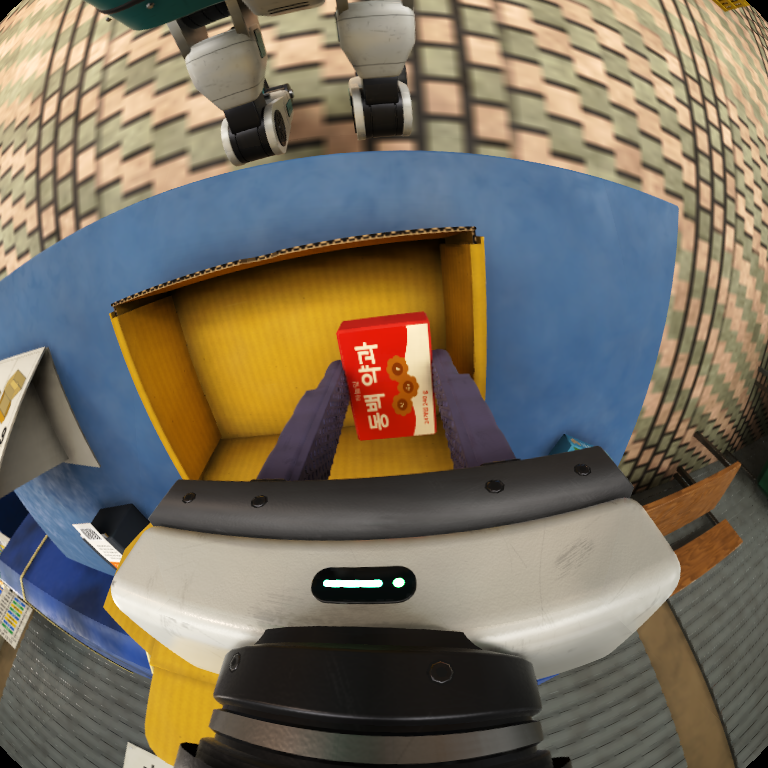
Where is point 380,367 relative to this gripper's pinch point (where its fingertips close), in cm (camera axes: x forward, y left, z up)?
(-1.9, 0.6, 0.2)

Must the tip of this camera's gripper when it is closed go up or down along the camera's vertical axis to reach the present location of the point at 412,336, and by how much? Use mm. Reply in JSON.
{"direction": "up", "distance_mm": 19}

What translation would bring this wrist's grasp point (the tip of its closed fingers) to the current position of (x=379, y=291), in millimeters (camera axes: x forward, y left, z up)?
(37, 7, 65)

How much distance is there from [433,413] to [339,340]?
76mm

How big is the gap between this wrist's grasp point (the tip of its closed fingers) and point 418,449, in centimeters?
8.9

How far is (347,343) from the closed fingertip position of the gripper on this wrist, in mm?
39

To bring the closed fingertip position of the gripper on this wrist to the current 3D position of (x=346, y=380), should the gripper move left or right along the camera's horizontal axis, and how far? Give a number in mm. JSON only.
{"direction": "left", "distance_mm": 27}

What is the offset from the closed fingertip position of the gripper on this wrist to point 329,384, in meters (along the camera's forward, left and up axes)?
(-0.040, 0.033, -0.008)

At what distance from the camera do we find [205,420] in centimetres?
27.4

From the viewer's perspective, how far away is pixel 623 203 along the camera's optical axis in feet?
0.687

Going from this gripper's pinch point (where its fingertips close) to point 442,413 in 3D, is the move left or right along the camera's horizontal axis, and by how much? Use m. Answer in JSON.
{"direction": "right", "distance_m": 0.025}

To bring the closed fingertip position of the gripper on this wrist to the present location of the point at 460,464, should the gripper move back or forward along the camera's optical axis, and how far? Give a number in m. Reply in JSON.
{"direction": "back", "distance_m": 0.099}

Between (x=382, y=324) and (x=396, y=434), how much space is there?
76mm

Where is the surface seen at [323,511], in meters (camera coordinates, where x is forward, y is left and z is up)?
(0.069, 0.014, -0.030)

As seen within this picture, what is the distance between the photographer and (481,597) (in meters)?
0.043

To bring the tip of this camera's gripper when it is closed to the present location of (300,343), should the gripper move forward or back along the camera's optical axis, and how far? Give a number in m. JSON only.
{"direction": "forward", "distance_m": 0.054}

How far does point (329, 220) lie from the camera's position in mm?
220

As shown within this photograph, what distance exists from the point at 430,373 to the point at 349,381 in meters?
0.050

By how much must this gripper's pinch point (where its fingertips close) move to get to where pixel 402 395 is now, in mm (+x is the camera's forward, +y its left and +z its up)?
(-10, -8, -15)

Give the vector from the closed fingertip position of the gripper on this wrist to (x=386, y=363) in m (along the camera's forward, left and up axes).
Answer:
(-0.020, 0.002, 0.004)
